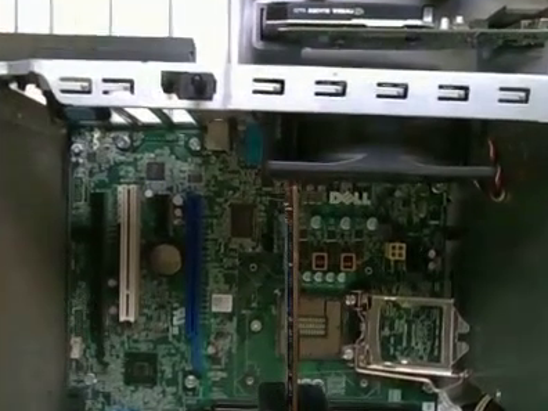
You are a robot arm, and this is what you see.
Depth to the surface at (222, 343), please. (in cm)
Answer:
35.4 centimeters
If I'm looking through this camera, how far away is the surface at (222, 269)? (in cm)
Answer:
35.4 centimeters
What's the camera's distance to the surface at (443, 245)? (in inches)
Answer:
14.1 inches
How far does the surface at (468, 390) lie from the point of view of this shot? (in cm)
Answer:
36.7 centimeters
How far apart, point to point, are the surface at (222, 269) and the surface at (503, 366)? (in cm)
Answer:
17.4 centimeters
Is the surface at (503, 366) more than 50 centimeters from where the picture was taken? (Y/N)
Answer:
N
